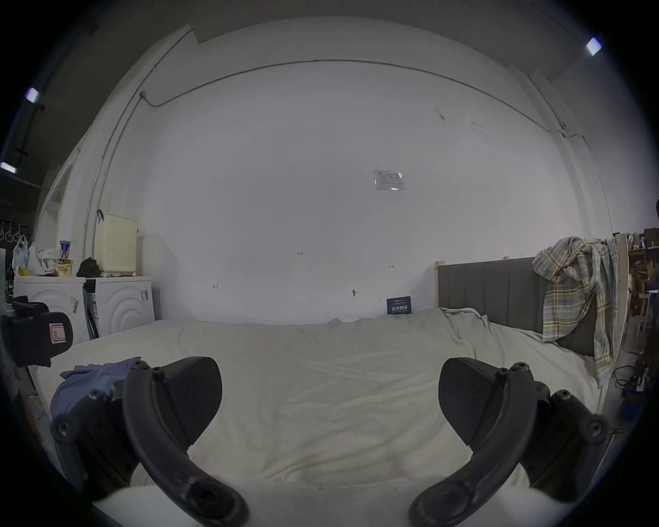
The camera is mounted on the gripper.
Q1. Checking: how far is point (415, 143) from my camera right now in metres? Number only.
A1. 1.33

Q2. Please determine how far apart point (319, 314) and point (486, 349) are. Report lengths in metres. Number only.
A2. 0.98

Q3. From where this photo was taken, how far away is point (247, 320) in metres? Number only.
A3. 1.24

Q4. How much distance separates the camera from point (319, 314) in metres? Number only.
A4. 1.25

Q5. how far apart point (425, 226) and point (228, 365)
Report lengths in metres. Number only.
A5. 1.42

